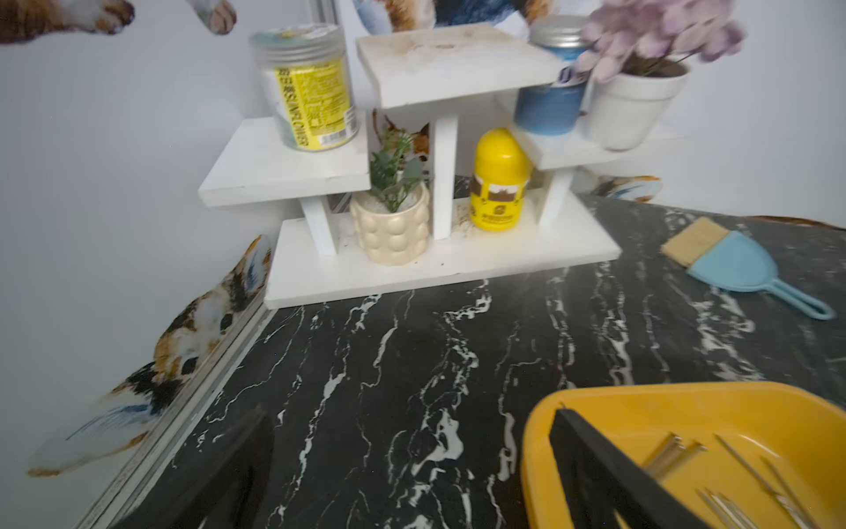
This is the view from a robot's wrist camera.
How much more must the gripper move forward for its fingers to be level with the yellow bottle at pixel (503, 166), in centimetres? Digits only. 29.2
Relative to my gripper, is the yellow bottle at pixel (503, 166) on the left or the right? right
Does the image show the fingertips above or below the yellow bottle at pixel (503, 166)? below
